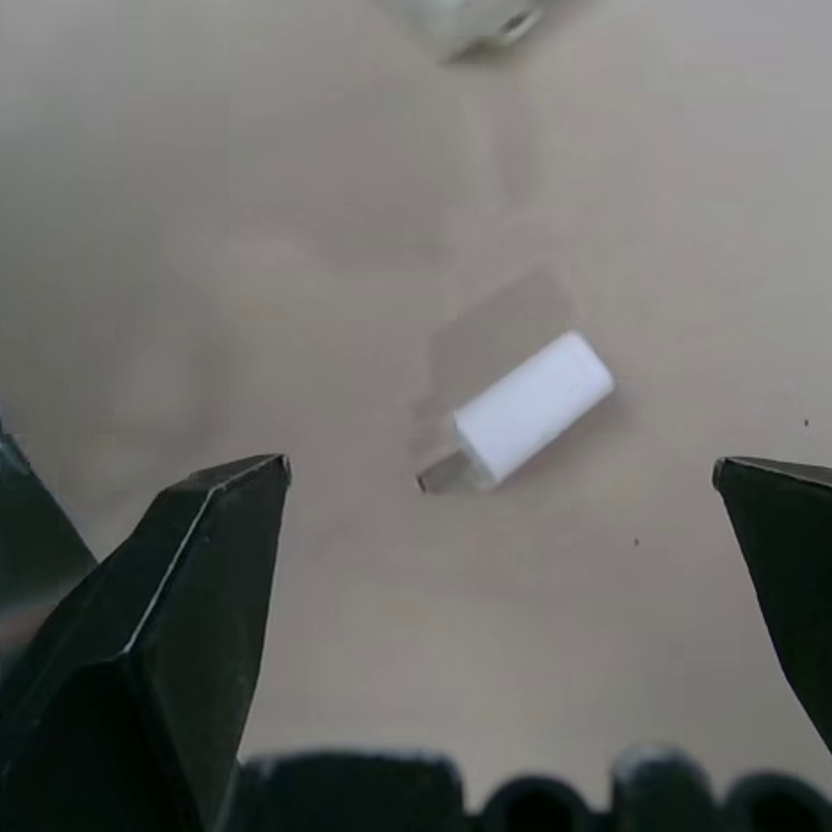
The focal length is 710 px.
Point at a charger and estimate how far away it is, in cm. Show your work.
Position in the image: (532, 408)
Endpoints: (424, 490), (596, 352)
Apparent size = √((596 - 424)² + (490 - 352)²) = 221 px
Actual size ≈ 6.6 cm
Depth = focal length × actual size / apparent size = 710 × 6.6 / 221 = 21.2 cm
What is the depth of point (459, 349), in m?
0.22
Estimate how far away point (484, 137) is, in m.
0.23
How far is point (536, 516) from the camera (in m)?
0.21
